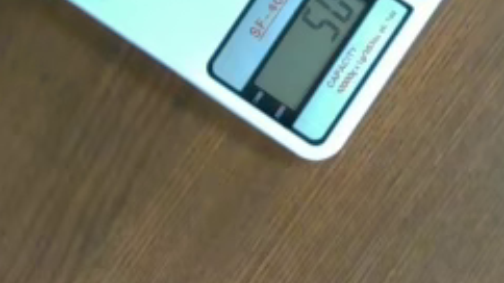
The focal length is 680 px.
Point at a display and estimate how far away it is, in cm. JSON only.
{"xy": [332, 11], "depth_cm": 27.0}
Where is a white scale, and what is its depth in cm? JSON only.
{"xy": [284, 9], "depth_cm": 27.0}
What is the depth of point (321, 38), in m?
0.270
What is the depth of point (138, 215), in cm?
28.9
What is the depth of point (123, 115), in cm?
29.3
